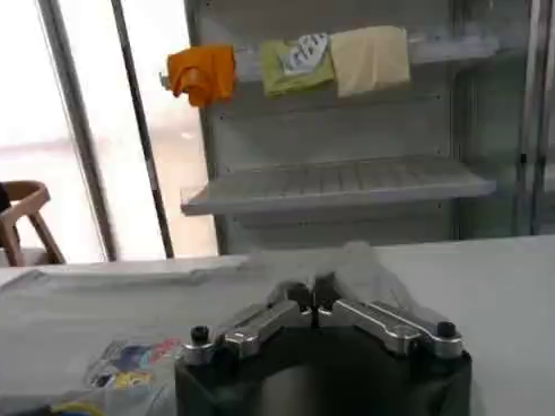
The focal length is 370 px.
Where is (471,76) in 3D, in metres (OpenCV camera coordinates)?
(0.625, -0.422, 1.145)

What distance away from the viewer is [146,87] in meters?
1.624

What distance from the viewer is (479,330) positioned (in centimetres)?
32.2

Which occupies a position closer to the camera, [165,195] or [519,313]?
[519,313]

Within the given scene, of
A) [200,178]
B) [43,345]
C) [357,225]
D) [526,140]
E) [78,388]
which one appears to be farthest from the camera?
[200,178]

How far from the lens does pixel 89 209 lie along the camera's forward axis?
6.177ft

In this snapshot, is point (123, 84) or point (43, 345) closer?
point (43, 345)

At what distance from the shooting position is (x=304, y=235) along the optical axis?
1.460 metres

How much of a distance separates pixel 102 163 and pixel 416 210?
4.706 feet

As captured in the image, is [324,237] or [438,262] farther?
[324,237]

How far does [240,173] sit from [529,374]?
3.991 feet

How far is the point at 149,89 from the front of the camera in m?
1.624

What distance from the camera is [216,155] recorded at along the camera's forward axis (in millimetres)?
1438

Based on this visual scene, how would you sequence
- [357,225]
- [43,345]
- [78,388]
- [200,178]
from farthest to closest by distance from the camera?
1. [200,178]
2. [357,225]
3. [43,345]
4. [78,388]

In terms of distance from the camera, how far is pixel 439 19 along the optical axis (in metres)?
1.232

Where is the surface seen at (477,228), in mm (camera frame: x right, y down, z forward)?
(688, 72, 1221)

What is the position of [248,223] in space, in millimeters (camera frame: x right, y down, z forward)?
(-114, 61, 1481)

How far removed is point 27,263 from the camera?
152.2 cm

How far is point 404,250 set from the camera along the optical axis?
19.46 inches

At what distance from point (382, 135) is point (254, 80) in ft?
1.859

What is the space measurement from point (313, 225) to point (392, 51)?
0.717m

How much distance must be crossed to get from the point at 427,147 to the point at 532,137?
501 millimetres

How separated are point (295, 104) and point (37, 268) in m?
0.990
